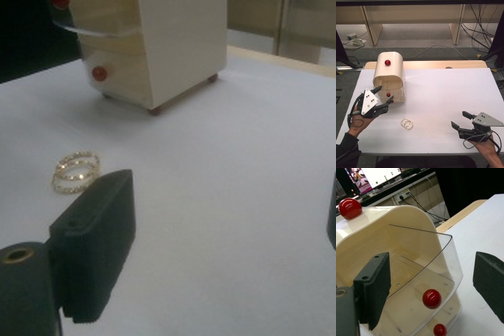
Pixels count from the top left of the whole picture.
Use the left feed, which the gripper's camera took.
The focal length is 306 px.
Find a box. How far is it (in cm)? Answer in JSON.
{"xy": [153, 48], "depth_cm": 32.9}
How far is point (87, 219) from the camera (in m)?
0.073
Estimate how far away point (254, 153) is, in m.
0.312
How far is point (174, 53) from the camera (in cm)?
35.9
